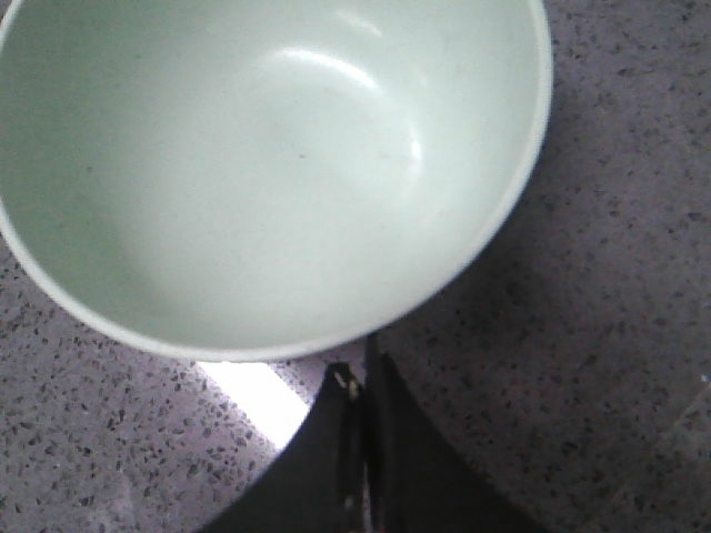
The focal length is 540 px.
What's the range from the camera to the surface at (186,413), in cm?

16.1

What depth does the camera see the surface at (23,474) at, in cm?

16.2

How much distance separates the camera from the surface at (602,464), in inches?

5.8

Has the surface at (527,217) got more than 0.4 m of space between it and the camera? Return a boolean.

false

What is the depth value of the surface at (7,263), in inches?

7.0

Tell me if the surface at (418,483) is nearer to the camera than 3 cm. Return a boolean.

false

